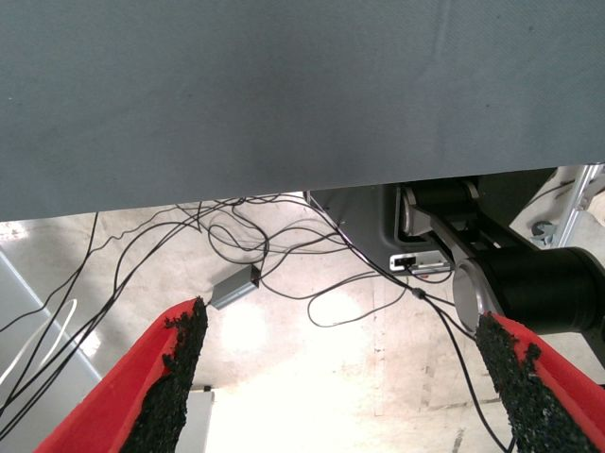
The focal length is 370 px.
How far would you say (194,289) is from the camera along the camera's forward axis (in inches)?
59.70

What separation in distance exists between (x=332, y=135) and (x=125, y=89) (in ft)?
0.356

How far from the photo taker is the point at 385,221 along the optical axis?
0.939 metres

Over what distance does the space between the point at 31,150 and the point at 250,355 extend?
1.751m

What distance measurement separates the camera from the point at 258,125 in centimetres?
19.8

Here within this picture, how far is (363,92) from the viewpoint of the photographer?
0.191 meters

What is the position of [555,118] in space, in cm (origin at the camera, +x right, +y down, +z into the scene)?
(14.0, -6.3, 20.6)

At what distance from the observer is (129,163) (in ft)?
0.676

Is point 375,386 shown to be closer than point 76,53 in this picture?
No

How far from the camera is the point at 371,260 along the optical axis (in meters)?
1.018

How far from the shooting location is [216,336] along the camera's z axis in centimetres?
171.4

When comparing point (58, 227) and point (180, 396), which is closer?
point (180, 396)

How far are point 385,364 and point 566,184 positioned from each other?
3.897ft

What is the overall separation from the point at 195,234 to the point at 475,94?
1.256 metres

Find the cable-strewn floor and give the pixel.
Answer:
(284, 378)

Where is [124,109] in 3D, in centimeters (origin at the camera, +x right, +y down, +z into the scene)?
(-9.5, -6.3, 18.8)

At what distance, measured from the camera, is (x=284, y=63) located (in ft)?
0.591

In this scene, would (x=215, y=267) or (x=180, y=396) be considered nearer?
(x=180, y=396)
